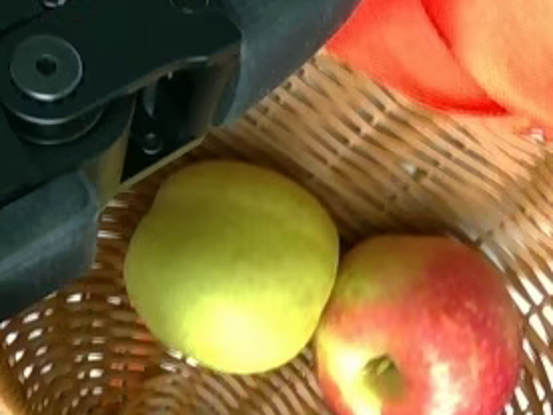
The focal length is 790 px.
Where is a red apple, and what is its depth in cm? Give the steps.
Location: (421, 337)
Edges: (313, 337), (519, 346)
Size in pixels = √((519 - 313)² + (346 - 337)²) = 206 px
Actual size ≈ 5.9 cm
Distance from the camera = focal length × actual size / size in pixels = 790 × 5.9 / 206 = 22.6 cm
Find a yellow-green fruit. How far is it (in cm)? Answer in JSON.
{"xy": [229, 265], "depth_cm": 21.6}
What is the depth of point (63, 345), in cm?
25.5
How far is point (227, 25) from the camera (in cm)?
8.8
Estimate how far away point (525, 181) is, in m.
0.230
